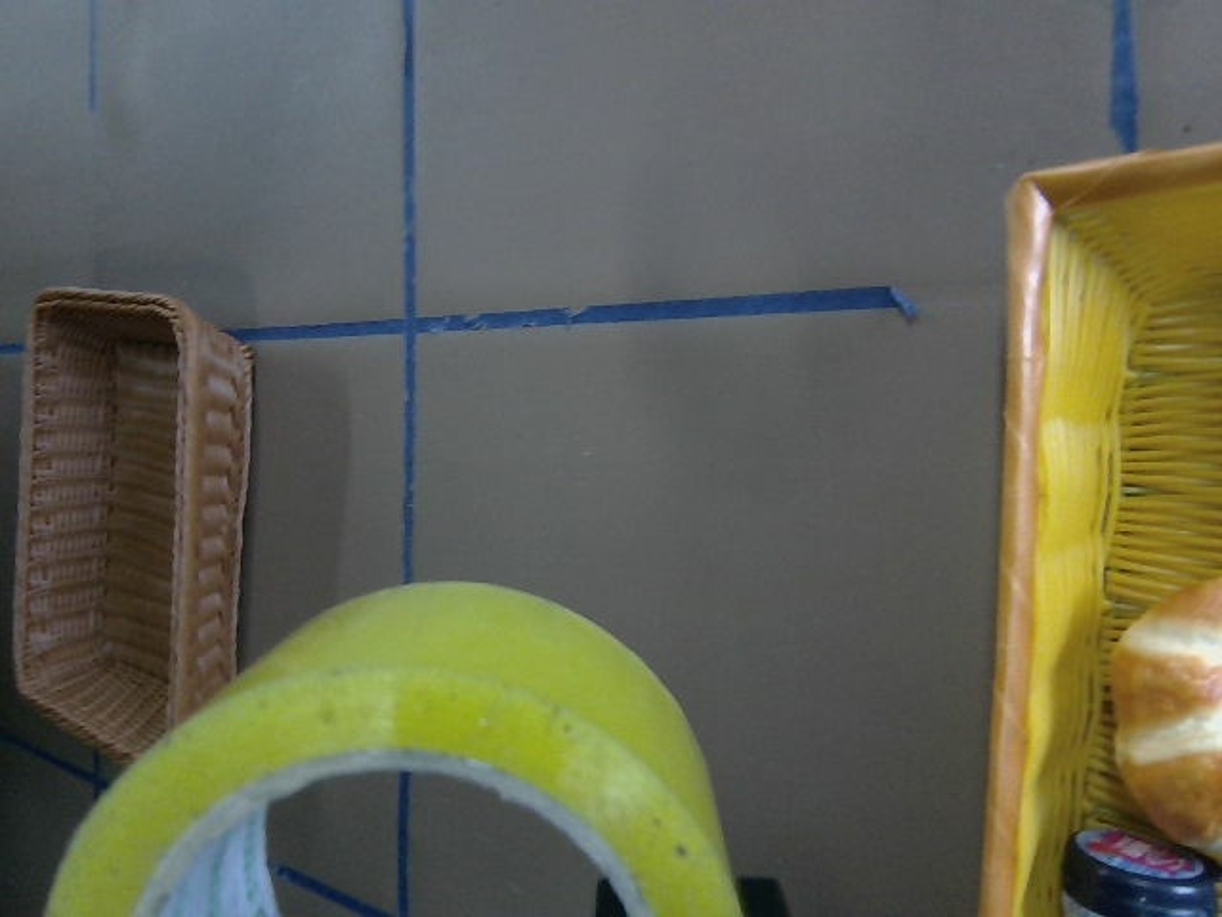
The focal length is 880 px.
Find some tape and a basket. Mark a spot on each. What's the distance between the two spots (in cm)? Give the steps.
Tape: at (485, 686), depth ≈ 10.5 cm
Basket: at (138, 390), depth ≈ 73.0 cm
Gap across the image ≈ 38.7 cm
Depth gap = 73.0 − 10.5 = 62.5 cm
Total distance = √(gap across the image² + depth gap²) = √(38.7² + 62.5²) = 73.5 cm
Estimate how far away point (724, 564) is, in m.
0.45
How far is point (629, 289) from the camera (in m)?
0.47
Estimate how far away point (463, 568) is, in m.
0.54
